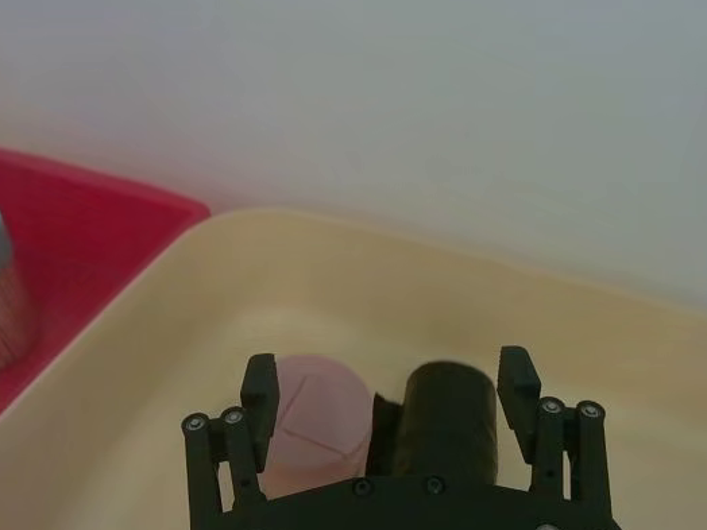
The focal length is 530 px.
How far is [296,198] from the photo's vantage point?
365 mm

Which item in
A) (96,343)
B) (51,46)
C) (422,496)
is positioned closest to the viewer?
(422,496)

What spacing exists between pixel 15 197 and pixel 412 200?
0.254 m

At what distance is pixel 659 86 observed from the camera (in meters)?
0.246

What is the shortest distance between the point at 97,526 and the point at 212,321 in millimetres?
115

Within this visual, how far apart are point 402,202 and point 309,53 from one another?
4.21 inches

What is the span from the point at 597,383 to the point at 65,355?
26.4cm

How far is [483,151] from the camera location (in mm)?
299

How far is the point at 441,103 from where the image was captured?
0.954 ft

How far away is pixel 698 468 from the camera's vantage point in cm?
27.0

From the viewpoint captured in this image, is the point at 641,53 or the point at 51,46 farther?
the point at 51,46

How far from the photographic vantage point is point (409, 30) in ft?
0.892

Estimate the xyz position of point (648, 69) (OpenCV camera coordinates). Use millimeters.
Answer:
(140, -93, 243)

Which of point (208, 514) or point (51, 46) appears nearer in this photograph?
point (208, 514)

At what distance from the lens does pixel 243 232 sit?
30.4cm

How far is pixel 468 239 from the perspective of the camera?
337 millimetres

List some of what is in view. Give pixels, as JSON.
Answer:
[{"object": "pink bottle", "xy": [315, 426]}]

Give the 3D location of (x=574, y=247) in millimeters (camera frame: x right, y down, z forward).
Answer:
(132, -11, 314)
